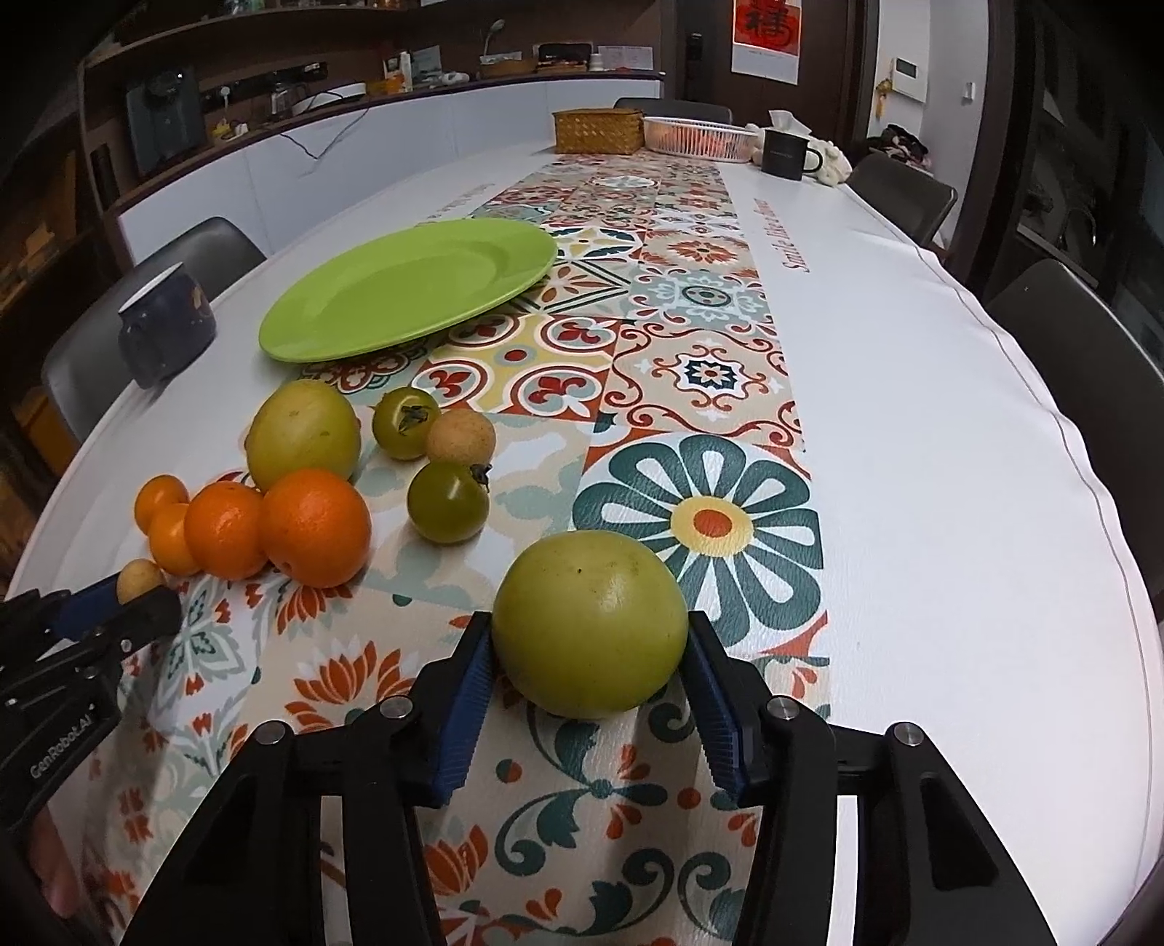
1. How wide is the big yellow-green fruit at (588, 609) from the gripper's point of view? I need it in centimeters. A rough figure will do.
5 centimeters
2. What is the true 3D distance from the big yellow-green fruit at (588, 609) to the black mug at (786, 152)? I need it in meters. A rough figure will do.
0.91 meters
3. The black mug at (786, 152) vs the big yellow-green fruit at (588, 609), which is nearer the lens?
the big yellow-green fruit
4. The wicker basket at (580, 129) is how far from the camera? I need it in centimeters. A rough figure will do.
65 centimeters
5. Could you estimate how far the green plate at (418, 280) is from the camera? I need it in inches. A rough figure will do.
11 inches
